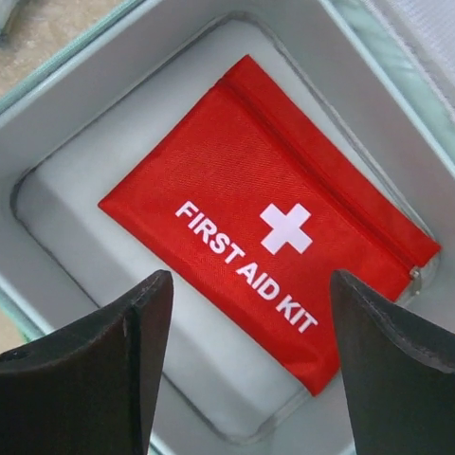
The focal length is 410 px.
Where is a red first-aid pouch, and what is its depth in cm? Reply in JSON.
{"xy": [245, 201], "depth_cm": 26.5}
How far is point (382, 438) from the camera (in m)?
0.086
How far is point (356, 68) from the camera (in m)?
0.229
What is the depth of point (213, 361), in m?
0.280
